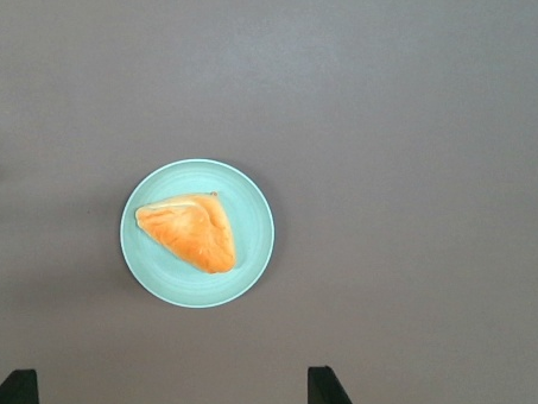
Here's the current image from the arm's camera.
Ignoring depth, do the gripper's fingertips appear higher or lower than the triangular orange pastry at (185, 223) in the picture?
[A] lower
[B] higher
A
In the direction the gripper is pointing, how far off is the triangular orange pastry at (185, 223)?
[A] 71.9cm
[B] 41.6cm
B
